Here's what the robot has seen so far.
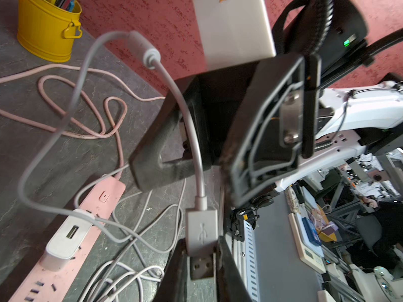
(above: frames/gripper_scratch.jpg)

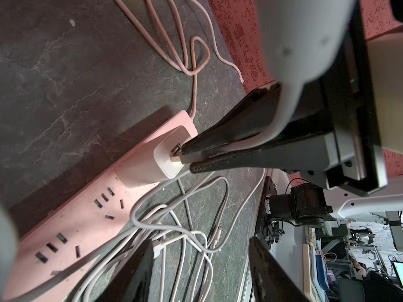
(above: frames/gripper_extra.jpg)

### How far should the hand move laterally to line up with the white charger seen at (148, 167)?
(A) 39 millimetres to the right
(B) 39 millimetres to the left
B

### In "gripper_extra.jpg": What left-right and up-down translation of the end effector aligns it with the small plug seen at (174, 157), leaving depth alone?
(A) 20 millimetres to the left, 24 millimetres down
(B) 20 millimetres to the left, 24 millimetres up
B

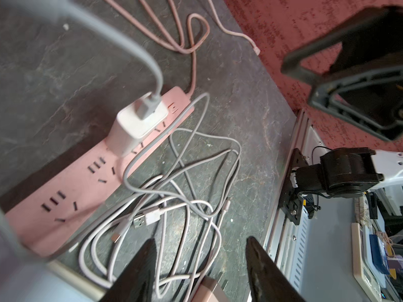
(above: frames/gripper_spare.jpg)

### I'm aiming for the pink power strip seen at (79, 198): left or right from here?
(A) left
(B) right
A

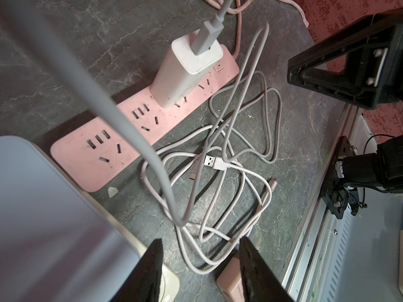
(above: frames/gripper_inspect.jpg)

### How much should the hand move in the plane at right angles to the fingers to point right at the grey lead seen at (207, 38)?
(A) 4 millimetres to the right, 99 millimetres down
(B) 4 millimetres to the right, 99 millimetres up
B

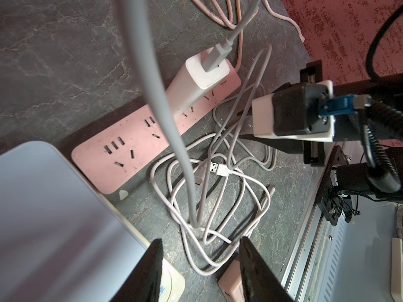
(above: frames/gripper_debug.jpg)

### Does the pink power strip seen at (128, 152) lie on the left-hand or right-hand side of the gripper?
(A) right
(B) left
B

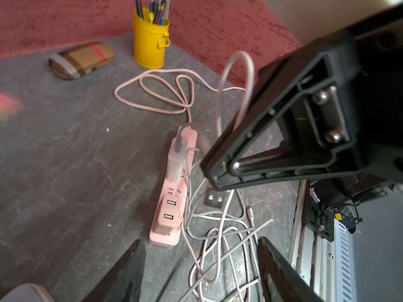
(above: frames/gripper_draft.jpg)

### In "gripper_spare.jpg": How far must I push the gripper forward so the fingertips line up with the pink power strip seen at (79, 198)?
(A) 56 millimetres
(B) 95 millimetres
A

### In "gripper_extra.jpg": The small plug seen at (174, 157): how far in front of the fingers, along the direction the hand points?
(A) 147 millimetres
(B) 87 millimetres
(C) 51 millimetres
C

